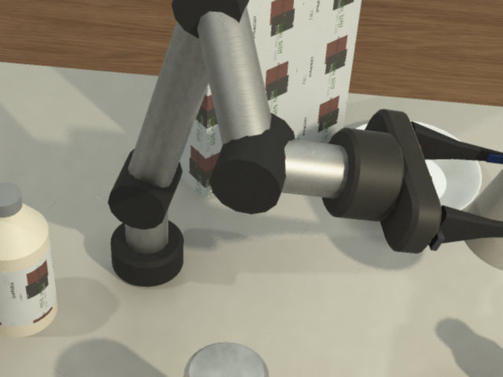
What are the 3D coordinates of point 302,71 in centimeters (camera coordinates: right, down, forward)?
(5.4, -12.3, 110.2)

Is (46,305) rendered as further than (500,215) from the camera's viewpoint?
Yes

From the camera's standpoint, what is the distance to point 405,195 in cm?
80.8

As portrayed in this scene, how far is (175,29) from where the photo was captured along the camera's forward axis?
846 mm

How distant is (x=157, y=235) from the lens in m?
1.003

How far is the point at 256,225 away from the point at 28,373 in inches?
11.22

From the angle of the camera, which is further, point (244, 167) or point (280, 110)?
point (280, 110)

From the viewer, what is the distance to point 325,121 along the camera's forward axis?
1.183 m

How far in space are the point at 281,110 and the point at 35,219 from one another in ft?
1.029

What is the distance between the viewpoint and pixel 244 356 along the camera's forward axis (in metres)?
0.823

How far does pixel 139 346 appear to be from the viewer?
3.207ft

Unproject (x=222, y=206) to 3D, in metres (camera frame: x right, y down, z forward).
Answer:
(-0.030, 0.019, 1.119)

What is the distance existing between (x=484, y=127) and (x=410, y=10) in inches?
69.25

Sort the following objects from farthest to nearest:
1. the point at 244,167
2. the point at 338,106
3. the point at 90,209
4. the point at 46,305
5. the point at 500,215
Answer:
the point at 338,106
the point at 90,209
the point at 46,305
the point at 500,215
the point at 244,167

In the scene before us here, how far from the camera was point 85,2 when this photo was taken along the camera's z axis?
288.3 centimetres

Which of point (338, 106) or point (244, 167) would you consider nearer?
point (244, 167)

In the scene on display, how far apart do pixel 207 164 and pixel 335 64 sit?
0.585 ft

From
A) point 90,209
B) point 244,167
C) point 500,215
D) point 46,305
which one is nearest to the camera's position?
point 244,167

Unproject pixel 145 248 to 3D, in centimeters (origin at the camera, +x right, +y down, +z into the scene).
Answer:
(-10.2, 5.8, 101.0)

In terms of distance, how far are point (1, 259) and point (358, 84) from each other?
1.866 m

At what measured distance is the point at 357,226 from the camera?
1.106 meters

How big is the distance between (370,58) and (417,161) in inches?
77.57

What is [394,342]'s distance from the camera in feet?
3.268
